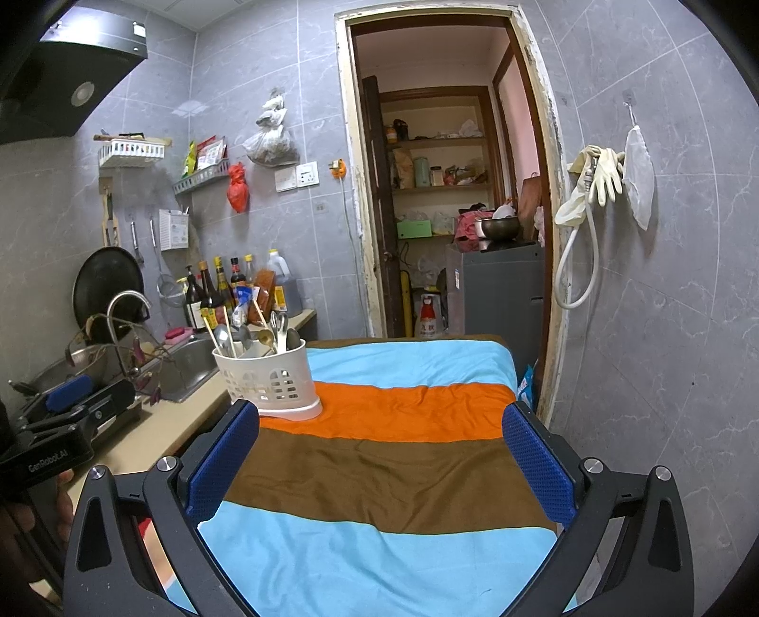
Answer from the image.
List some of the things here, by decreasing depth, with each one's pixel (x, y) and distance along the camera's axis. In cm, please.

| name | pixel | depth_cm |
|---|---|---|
| gray refrigerator | [494, 288] | 131.8 |
| glass sauce bottle | [237, 278] | 106.2 |
| glass sauce bottle | [223, 286] | 102.8 |
| glass sauce bottle | [194, 295] | 95.6 |
| glass sauce bottle | [213, 300] | 95.0 |
| red plastic bag | [237, 192] | 93.2 |
| stainless steel sink | [193, 363] | 91.3 |
| white plastic utensil basket | [173, 224] | 88.1 |
| white rubber glove | [572, 212] | 73.7 |
| metal spoon | [265, 337] | 47.2 |
| metal spoon | [293, 339] | 47.2 |
| white plastic utensil basket | [282, 385] | 45.0 |
| striped cloth | [406, 495] | 29.6 |

